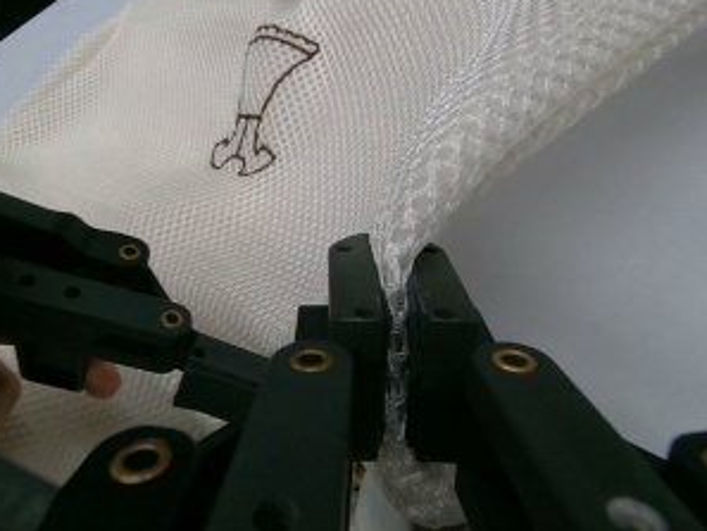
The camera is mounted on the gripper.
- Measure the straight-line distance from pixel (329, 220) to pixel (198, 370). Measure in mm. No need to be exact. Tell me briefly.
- As the crow flies, pixel (329, 220) to pixel (198, 370) is 107 mm.
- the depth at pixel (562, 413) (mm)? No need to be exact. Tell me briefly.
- Pixel (562, 413) is at a depth of 61 mm.
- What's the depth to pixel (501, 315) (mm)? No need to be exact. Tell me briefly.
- Along the camera's viewing axis, pixel (501, 315) is 166 mm out.
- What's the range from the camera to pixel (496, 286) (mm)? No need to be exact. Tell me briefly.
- The camera sees pixel (496, 286) at a depth of 172 mm.
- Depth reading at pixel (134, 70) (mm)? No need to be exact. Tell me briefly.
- Pixel (134, 70) is at a depth of 305 mm.
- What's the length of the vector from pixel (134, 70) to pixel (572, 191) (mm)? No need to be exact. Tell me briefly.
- Pixel (134, 70) and pixel (572, 191) sit about 258 mm from each other.
